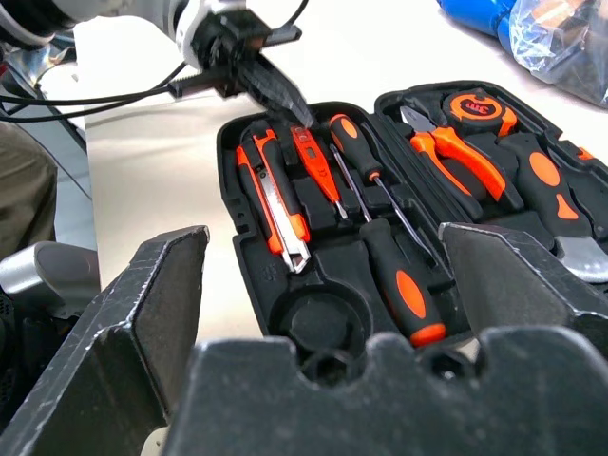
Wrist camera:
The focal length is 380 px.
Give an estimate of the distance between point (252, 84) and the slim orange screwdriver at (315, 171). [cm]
8.4
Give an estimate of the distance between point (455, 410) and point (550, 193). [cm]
29.1
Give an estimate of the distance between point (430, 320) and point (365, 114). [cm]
20.4
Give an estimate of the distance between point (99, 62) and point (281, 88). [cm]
31.3
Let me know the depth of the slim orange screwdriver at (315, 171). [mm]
299
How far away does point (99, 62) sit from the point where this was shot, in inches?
18.5
